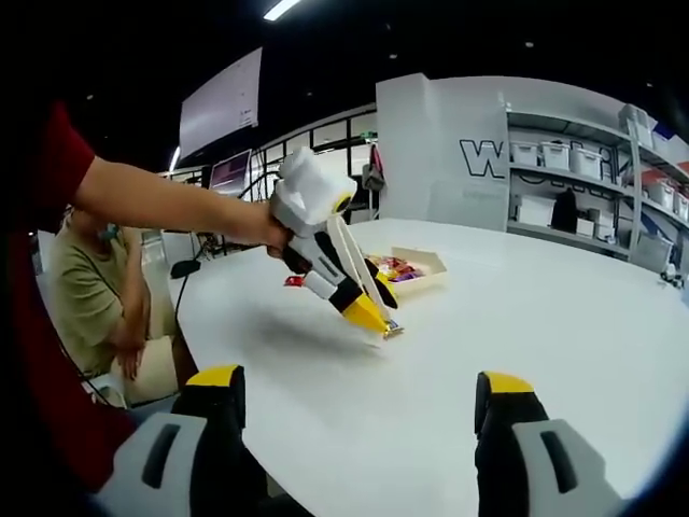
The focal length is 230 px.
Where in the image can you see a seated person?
[102, 307]

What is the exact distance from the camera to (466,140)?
7.055 feet

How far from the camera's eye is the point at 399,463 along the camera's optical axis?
11.7 centimetres

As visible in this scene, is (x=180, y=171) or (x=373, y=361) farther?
(x=180, y=171)

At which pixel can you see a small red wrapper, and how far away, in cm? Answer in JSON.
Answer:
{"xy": [294, 281], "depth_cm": 43.4}

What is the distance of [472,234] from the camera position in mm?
895

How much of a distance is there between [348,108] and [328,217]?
13.050ft

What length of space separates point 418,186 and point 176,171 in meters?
5.831

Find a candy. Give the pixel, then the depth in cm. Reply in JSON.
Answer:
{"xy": [394, 329], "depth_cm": 27.4}

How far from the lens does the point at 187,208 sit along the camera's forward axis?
21.2 cm

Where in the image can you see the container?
(422, 266)

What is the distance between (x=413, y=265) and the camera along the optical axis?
502 mm

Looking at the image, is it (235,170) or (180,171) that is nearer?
(235,170)

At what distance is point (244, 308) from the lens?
34.4 cm

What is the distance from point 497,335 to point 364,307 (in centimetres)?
18.7

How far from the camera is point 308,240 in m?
0.227

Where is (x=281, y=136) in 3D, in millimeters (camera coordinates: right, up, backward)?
(-1655, 2976, -4223)

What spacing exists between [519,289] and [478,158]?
2499mm

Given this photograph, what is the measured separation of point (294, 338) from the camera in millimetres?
272

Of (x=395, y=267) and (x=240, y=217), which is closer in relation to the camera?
(x=240, y=217)

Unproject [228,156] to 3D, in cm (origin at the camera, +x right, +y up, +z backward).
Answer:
(-55.0, 49.1, -78.1)
